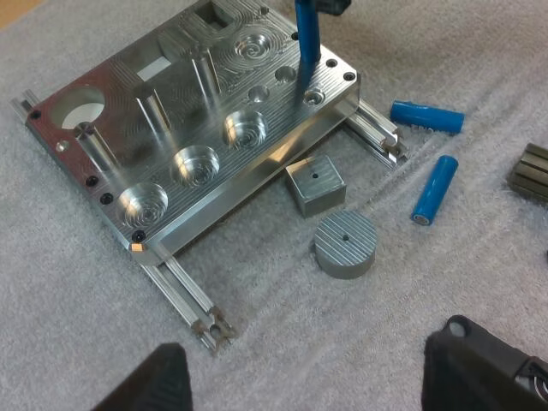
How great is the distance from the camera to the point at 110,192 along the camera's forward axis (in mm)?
416

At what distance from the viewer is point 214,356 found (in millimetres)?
406

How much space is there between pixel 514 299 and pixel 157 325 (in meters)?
0.282

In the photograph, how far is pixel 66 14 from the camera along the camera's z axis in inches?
23.65

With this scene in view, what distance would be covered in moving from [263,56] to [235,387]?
0.284m

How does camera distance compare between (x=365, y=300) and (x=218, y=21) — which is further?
(x=218, y=21)

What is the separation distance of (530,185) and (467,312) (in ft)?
0.388

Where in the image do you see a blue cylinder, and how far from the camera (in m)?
[307,47], 0.448 m

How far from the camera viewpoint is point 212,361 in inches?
15.90

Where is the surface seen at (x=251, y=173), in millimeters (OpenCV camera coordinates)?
(-27, -34, 427)

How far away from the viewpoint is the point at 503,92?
501 millimetres

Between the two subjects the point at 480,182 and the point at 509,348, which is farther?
the point at 480,182

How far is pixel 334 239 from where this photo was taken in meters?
0.414

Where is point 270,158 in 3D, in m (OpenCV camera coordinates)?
(-0.012, -0.047, 0.433)

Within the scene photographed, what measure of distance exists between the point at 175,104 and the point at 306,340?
0.746ft

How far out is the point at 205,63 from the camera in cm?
42.4

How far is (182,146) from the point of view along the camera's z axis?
43.3 cm

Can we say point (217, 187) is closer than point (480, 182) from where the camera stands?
Yes
